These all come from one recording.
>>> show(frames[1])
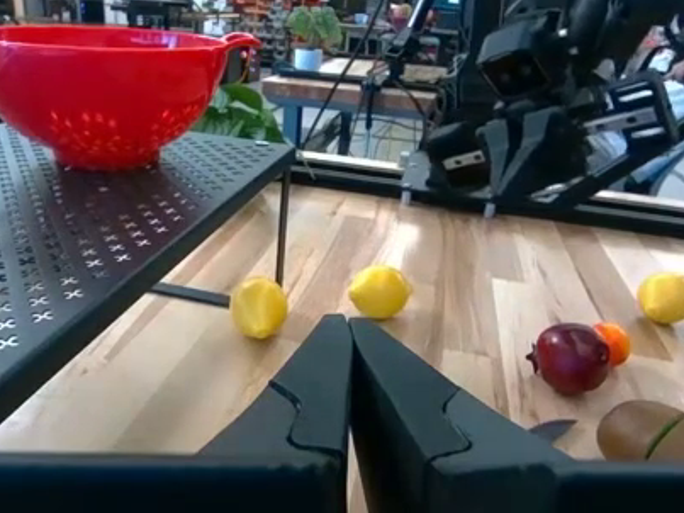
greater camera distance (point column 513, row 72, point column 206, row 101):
point column 513, row 72
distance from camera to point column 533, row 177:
0.416 m
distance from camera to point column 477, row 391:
0.391 m
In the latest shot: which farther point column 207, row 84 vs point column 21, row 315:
point column 207, row 84
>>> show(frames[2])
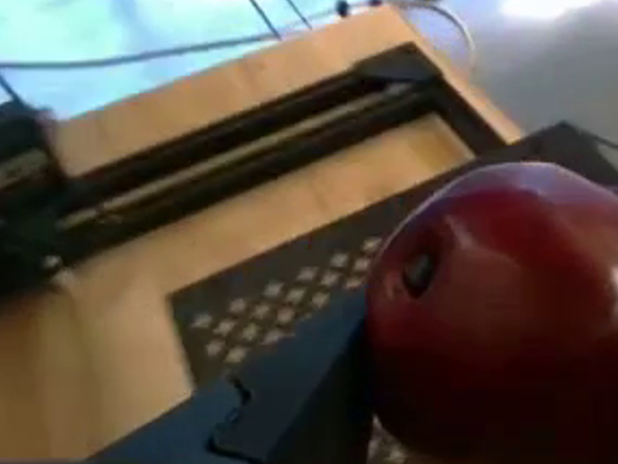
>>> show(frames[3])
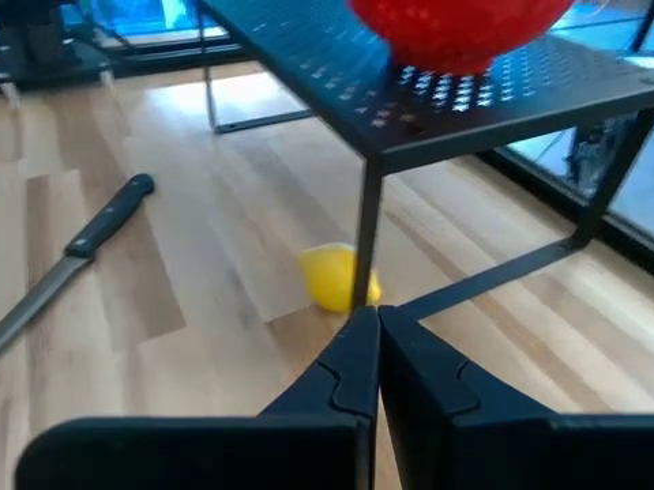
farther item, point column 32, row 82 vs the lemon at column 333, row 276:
point column 32, row 82
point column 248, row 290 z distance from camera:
0.306 m
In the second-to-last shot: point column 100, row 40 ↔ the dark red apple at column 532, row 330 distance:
2.677 m
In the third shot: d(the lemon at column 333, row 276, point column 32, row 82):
0.491 m
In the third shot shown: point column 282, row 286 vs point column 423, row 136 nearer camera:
point column 423, row 136
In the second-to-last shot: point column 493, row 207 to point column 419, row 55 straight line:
0.566 m
